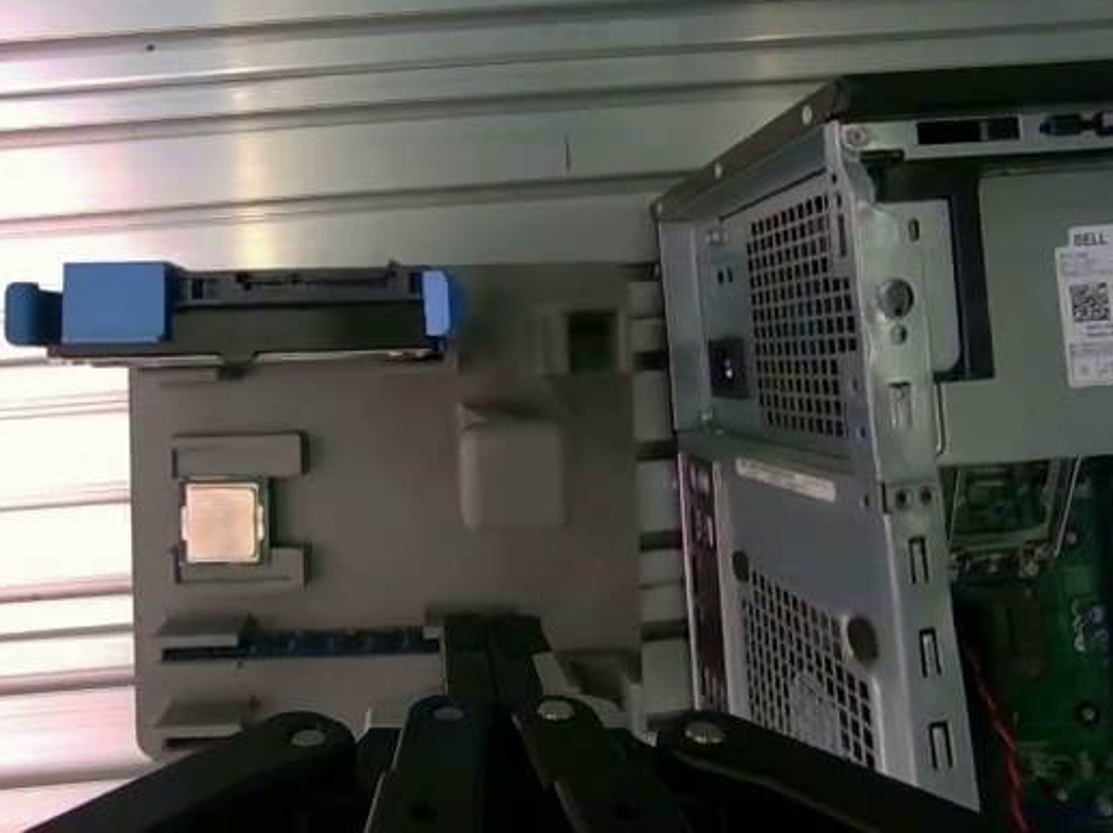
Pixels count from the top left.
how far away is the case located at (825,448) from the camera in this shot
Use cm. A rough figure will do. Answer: 26 cm, roughly.
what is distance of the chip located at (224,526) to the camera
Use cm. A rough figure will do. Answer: Approximately 35 cm.
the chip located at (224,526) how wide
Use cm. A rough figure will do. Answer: Around 3 cm across.
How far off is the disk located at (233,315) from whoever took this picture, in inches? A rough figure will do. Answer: Estimated at 9 in.
